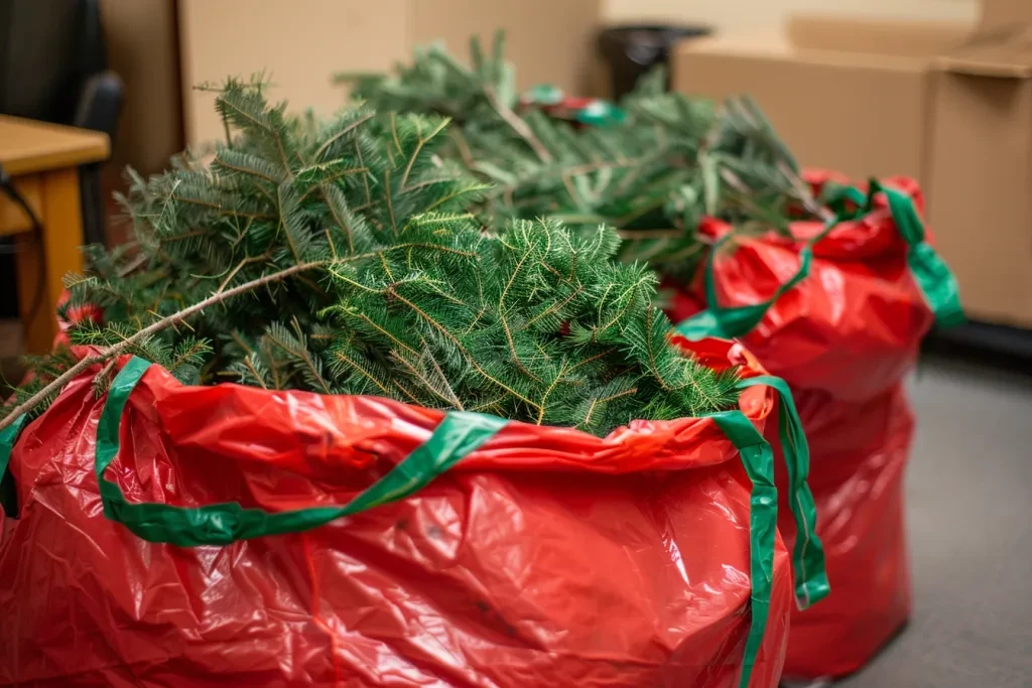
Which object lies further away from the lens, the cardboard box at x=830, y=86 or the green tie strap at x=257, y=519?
The cardboard box.
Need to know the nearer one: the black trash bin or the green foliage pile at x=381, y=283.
The green foliage pile.
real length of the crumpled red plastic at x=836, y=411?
0.56 m.
